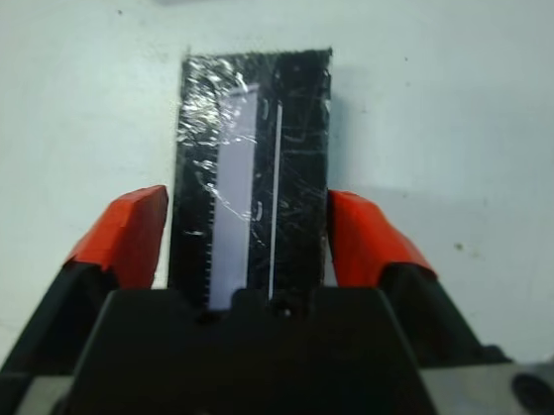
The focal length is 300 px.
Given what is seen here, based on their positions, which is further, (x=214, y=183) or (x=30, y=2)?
(x=30, y=2)

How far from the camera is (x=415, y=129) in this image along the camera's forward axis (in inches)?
5.57

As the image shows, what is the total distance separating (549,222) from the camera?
13.6 cm

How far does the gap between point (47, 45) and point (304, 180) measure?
16.0 centimetres

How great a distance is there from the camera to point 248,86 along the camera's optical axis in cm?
11.3

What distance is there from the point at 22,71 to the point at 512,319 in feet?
0.871

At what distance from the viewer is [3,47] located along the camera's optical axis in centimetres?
15.2

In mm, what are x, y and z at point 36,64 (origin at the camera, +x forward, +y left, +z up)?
(150, 129, 77)

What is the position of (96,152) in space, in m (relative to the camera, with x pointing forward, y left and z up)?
(0.143, 0.091, 0.028)

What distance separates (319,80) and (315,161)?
0.097 feet

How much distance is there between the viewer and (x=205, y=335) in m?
0.050

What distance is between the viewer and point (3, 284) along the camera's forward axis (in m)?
0.137

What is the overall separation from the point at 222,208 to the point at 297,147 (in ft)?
0.114

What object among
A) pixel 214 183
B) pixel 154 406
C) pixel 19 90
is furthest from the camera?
pixel 19 90

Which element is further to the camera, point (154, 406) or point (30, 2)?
point (30, 2)

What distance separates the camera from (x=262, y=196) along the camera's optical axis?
0.107 m

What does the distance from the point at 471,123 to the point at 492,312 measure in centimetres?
8.2

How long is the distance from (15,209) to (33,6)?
11.3cm

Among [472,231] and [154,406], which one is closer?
[154,406]

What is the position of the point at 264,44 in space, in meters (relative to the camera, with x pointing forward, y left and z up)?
(0.147, 0.006, 0.078)

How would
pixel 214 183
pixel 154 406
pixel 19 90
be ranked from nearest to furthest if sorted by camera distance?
pixel 154 406, pixel 214 183, pixel 19 90

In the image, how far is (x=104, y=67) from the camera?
14.8cm

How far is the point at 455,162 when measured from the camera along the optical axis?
139 millimetres
